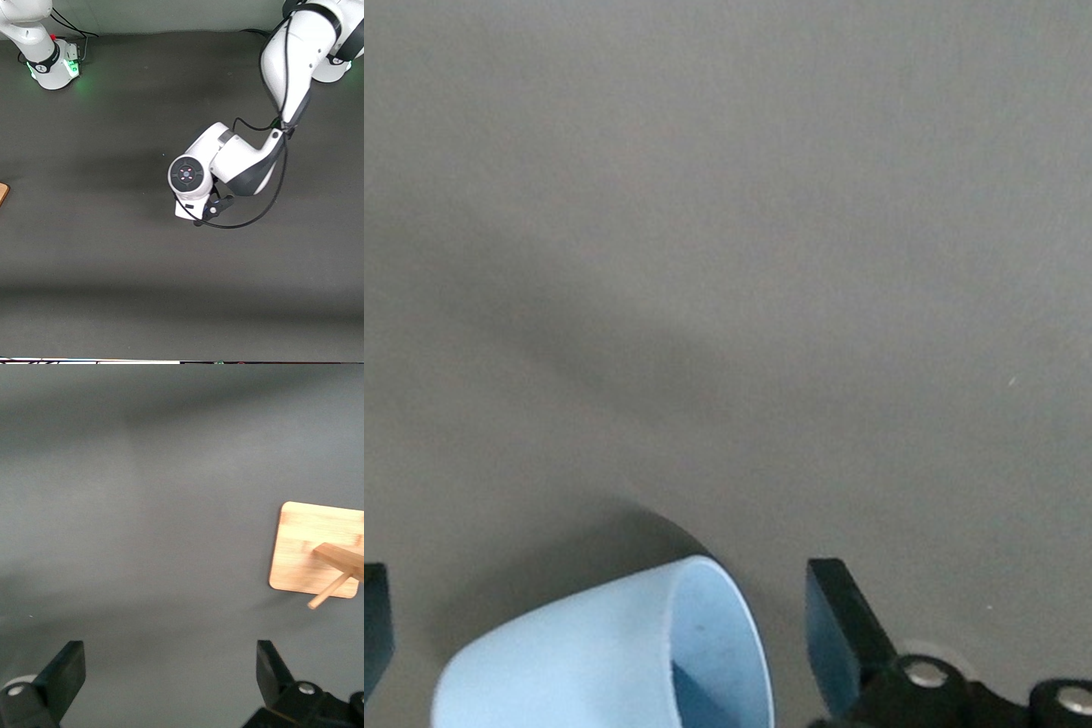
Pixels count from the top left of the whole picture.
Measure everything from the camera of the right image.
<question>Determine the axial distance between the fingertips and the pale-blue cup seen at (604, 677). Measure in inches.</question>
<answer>0.9</answer>
